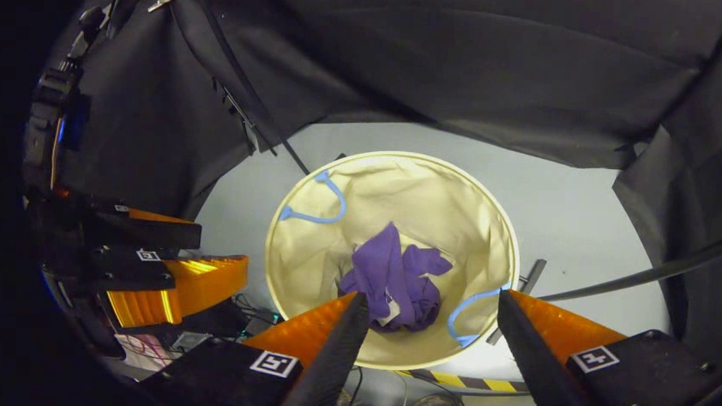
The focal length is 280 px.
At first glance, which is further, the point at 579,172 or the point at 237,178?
the point at 237,178

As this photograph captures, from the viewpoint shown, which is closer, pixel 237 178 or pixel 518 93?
pixel 518 93

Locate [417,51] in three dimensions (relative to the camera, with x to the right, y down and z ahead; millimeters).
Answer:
(150, -528, 717)

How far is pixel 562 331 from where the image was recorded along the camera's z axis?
83 millimetres

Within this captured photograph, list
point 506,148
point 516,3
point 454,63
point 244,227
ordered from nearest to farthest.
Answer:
1. point 516,3
2. point 454,63
3. point 506,148
4. point 244,227

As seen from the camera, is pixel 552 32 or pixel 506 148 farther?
pixel 506 148

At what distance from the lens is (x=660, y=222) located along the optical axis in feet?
1.767

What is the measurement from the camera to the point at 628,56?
0.375m

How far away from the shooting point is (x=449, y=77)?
2.538ft

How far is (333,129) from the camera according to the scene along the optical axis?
122.7 centimetres

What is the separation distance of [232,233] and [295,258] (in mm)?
715

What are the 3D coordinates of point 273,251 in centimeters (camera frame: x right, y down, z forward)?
(-14.9, 9.3, 43.8)

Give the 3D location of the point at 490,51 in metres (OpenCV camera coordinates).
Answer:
(0.354, -0.498, 0.615)

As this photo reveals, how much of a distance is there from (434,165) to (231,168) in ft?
3.760

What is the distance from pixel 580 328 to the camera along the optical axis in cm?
8.0

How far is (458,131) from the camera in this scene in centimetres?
99.2

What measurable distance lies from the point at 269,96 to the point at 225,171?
47.0cm

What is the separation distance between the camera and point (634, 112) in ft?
1.760

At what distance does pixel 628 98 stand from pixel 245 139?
1.625 m

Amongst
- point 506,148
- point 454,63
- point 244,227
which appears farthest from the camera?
point 244,227

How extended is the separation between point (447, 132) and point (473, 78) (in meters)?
0.331

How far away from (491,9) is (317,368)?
0.813 meters

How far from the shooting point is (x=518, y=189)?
860 mm
